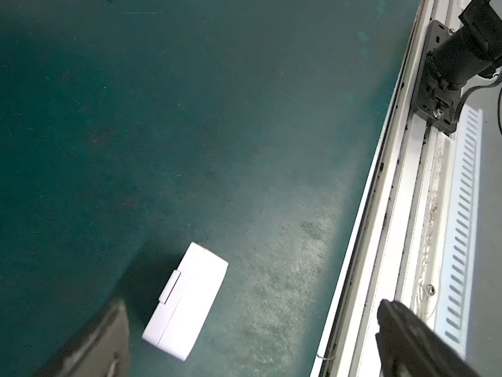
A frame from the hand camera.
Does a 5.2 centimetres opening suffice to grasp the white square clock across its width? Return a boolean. true
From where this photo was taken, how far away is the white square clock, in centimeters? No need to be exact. 20 centimetres
